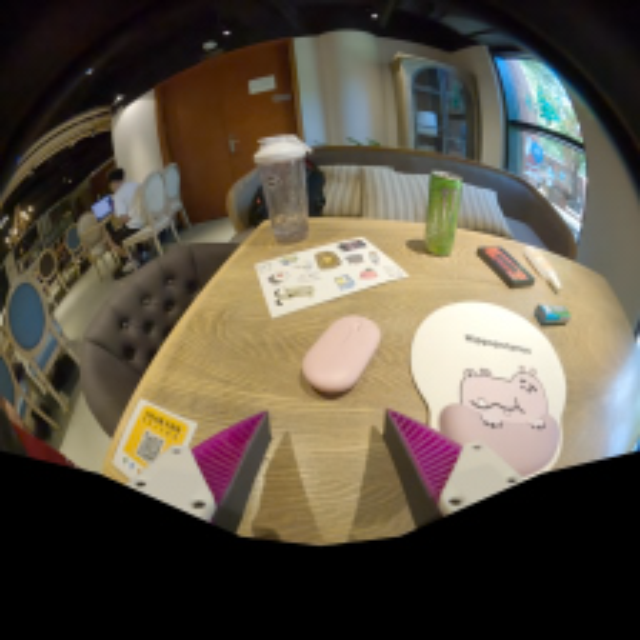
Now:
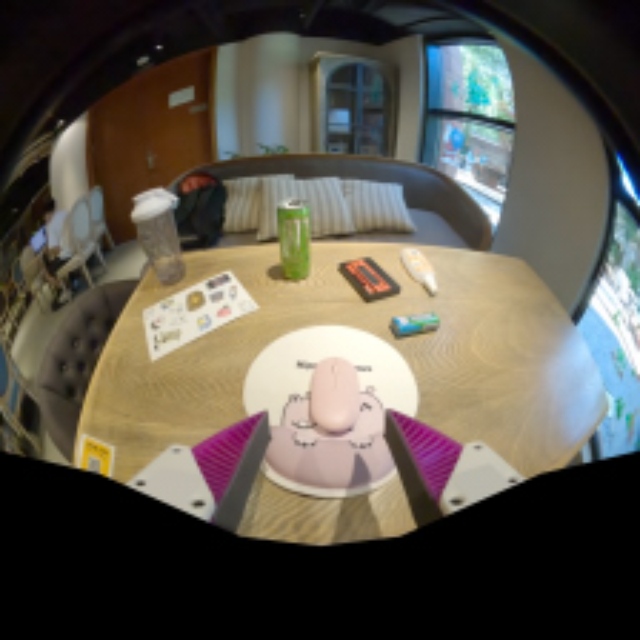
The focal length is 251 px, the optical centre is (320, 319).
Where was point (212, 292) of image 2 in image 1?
[348, 255]
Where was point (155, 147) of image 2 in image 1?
[237, 131]
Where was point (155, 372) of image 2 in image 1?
[278, 331]
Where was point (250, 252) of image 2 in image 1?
[379, 225]
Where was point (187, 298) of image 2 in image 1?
[315, 257]
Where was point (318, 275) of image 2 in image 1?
[459, 255]
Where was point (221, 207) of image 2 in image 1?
[320, 190]
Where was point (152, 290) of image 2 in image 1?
[265, 246]
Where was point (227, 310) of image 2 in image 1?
[371, 272]
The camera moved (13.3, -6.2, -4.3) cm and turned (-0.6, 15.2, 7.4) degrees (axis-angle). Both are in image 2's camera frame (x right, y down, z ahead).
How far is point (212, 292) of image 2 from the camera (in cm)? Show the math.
In image 1: (348, 255)
Lens distortion: too large to triangulate
Depth ~ 46.1 cm
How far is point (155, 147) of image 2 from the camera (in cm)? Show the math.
In image 1: (237, 131)
Lens distortion: too large to triangulate
Depth ~ 191.9 cm
